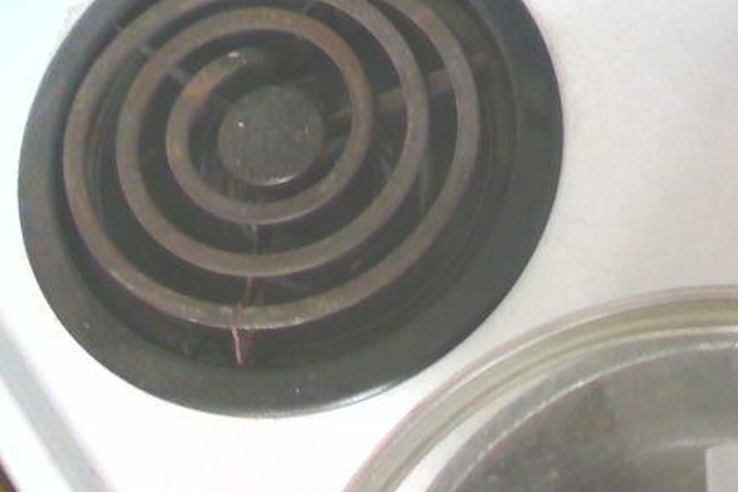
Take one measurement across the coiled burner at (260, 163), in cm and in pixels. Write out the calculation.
Physical span ≈ 17.6 cm
Edges: (23, 171), (558, 155)
Span in the image = sqrt((558 - 23)^2 + (171 - 155)^2) = 535 px
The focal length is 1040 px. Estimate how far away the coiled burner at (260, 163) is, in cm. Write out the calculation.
Depth = focal length * physical span / span in the image = 1040 * 17.6 / 535 = 34.2 cm
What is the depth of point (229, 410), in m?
0.322
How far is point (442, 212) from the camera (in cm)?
32.2
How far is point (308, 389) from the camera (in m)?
0.321
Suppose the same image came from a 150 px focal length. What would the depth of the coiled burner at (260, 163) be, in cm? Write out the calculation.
Depth = focal length * physical span / span in the image = 150 * 17.6 / 535 = 4.9 cm
